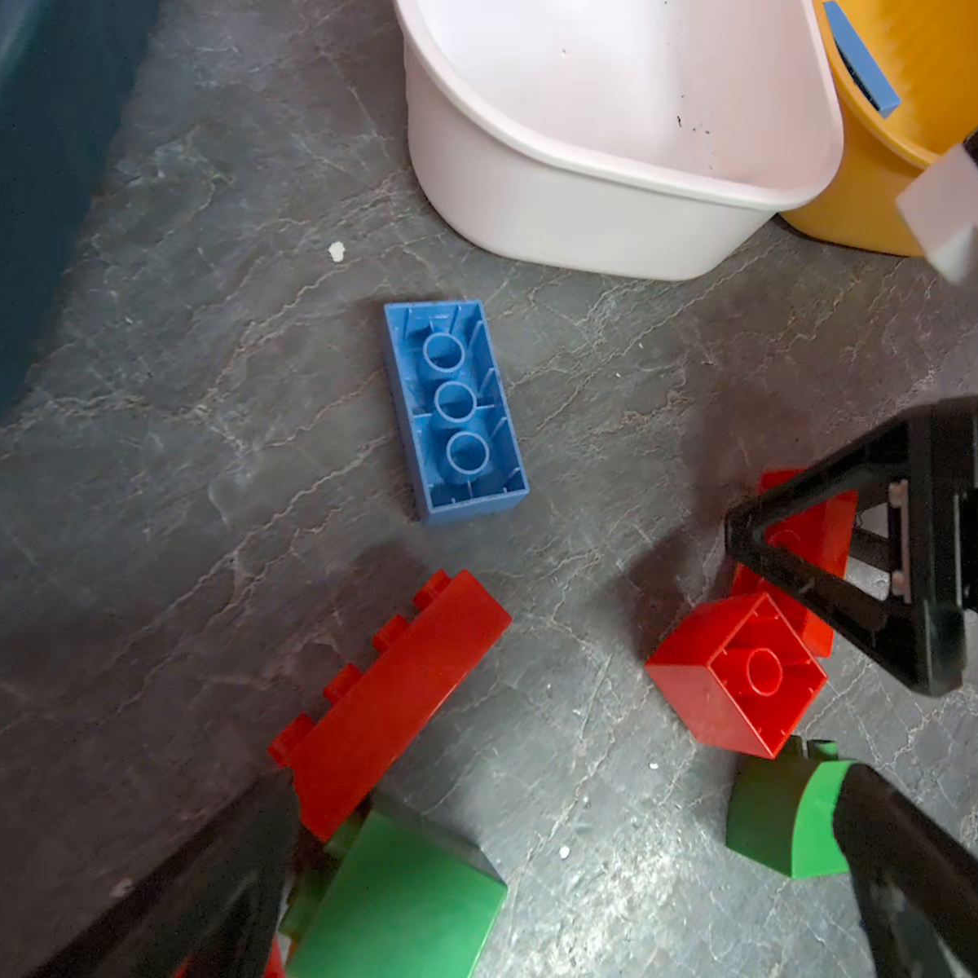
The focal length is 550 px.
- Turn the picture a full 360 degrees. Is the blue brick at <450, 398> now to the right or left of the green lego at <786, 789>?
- Left
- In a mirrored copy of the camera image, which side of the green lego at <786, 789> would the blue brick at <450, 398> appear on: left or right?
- Right
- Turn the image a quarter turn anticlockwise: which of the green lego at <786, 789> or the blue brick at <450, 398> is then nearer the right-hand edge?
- The green lego
